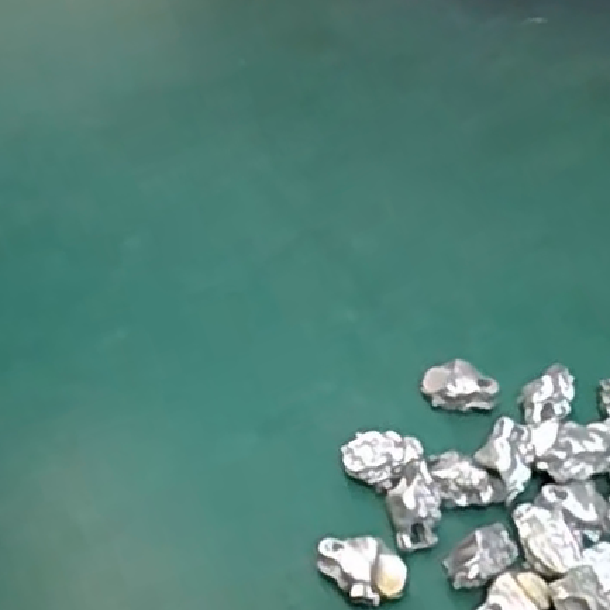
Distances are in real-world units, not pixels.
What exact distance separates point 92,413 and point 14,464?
0.030 metres

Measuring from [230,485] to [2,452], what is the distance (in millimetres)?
77

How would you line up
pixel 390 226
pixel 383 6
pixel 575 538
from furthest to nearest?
pixel 383 6, pixel 390 226, pixel 575 538

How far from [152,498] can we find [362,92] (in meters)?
0.249

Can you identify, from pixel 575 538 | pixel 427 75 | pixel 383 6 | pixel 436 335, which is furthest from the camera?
pixel 383 6

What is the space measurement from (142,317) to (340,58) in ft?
0.677

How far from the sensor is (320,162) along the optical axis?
17.45 inches

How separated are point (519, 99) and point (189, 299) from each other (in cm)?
20.4

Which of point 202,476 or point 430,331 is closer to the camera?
point 202,476

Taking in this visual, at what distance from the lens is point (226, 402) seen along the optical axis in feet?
1.095

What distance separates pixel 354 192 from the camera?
42.1 cm

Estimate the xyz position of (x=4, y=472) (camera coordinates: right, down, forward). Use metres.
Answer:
(-0.097, 0.054, 0.313)

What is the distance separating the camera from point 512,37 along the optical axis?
0.500 metres

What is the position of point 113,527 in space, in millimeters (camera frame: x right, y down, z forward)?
(-60, 69, 302)

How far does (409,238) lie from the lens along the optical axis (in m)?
0.395

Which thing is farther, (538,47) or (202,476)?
(538,47)

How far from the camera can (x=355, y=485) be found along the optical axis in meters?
0.303

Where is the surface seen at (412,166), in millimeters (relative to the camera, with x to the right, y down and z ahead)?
(49, -64, 425)

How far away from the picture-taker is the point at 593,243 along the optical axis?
1.283 feet

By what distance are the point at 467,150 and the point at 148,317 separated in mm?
168

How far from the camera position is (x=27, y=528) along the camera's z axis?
0.302 m

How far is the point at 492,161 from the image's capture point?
0.423 metres

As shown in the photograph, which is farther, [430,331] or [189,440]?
[430,331]
